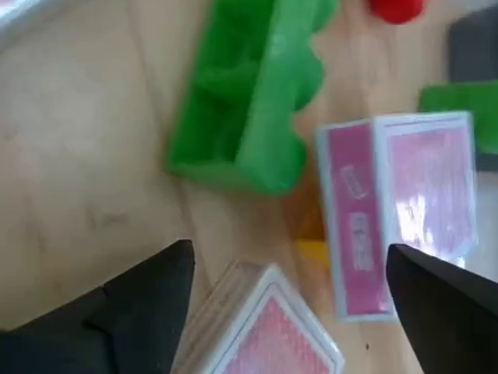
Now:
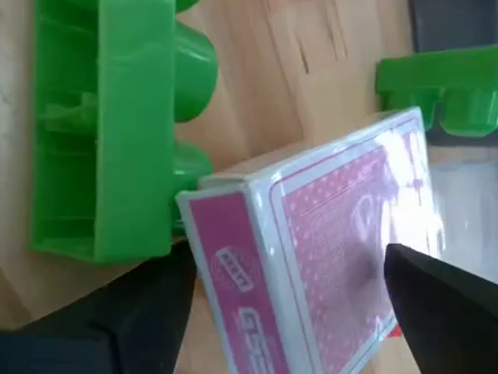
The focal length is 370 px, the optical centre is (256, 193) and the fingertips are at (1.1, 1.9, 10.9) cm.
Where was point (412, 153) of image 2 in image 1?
[461, 143]
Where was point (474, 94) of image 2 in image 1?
out of view
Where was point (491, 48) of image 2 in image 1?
out of view
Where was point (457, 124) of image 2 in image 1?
[489, 141]
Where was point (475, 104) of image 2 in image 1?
out of view
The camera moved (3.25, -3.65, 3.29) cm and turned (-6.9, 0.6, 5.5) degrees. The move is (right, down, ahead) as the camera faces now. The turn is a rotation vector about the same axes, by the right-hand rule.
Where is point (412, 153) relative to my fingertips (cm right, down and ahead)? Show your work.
In image 1: (461, 143)
Lens distortion: small
Without the rotation = (461, 143) rotated by (6.9, -0.6, -5.5) degrees = (453, 77)
Disparity in y = 77 - 153 = -76 px
Pixels from centre = 77 - 193 = -116 px
Depth = (focal length * move down - pixels from centre * move ahead) / disparity = (370 * (-3.65) - (-116) * 3.29) / (-76) = (-1350.5 - (-381.64)) / (-76) = -968.86 / (-76) = 12.7 cm
Right of the camera = (x - centre x) * depth / focal length = (412 - 256) * 12.7 / 370 = 5.4 cm
Down from the camera = (y - centre y) * depth / focal length = (153 - 193) * 12.7 / 370 = -1.4 cm
Offset = (right, down, depth) - fingertips = (5.4, -1.4, 12.7) - (1.1, 1.9, 10.9) = (4.3, -3.3, 1.8) cm
Would closing now pinch that exact spot? no
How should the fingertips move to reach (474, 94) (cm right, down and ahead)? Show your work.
In image 1: out of view, so can't triangulate
Depth ≈ 17.4 cm
Right of the camera ≈ 10.4 cm
Down from the camera ≈ -4.7 cm
Offset = (right, down, depth) - fingertips = (10.4, -4.7, 17.4) - (1.1, 1.9, 10.9) = (9.3, -6.6, 6.5) cm
Would closing now pinch that exact spot? no
